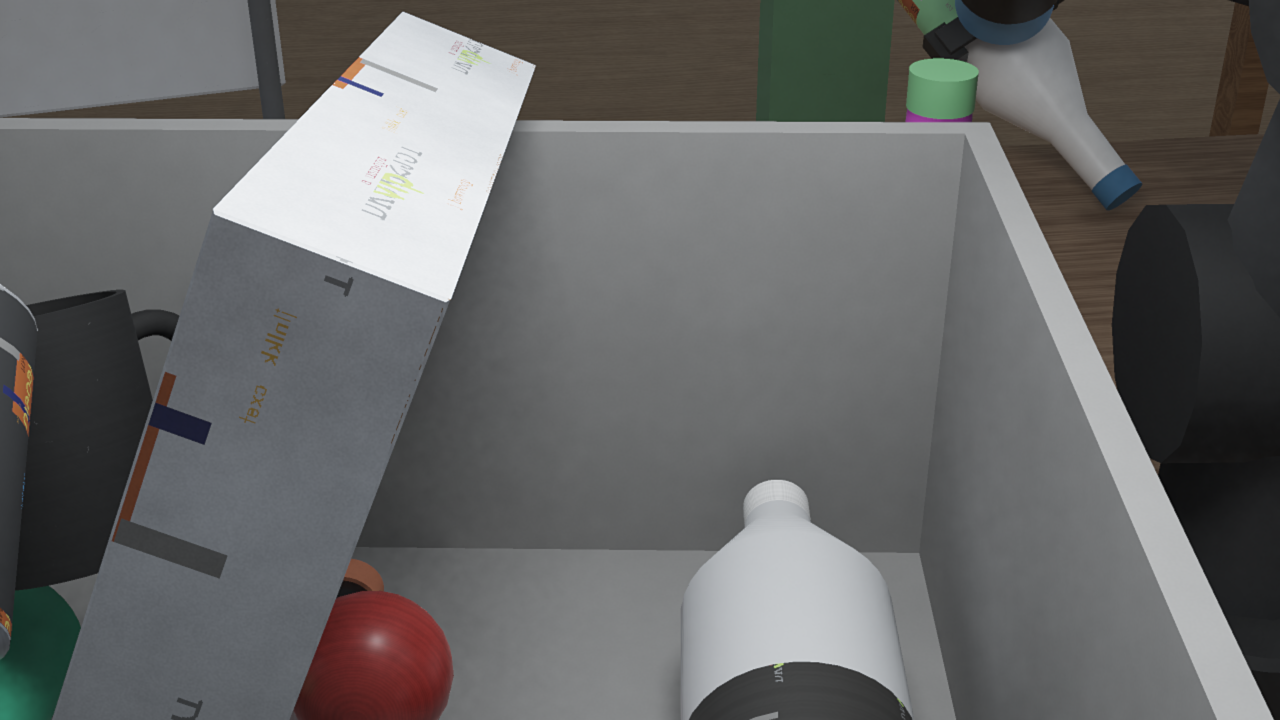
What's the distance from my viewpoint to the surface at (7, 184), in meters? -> 0.659 metres
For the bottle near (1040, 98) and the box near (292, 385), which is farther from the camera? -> the bottle
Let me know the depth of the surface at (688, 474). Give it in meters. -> 0.726 metres
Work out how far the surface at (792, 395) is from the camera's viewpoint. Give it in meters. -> 0.703 metres
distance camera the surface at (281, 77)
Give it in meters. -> 1.974 metres
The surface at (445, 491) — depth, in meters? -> 0.734 metres
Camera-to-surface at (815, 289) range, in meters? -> 0.676 metres
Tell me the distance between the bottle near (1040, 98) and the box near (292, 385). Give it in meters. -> 0.823 metres
